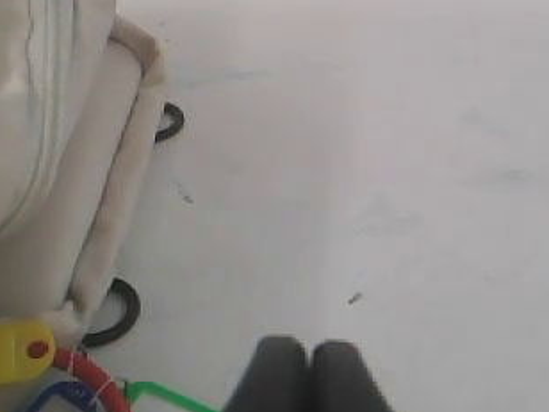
The depth of the spot at pixel <216, 296> is three hundred sixty-two millimetres.
From where the picture was taken, the spot at pixel <259, 336> is about three hundred forty-four millimetres away.
The range from the camera to the spot at pixel <442, 72> is four hundred eighty-eight millimetres.
The range from the camera to the spot at pixel <432, 41> is five hundred fifteen millimetres.
The estimated depth of the spot at pixel <186, 225> from the camera is three hundred ninety-nine millimetres.
In this image, the depth of the spot at pixel <189, 127> is roughly four hundred sixty millimetres.
In this image, the depth of the spot at pixel <432, 45> is roughly five hundred eleven millimetres.
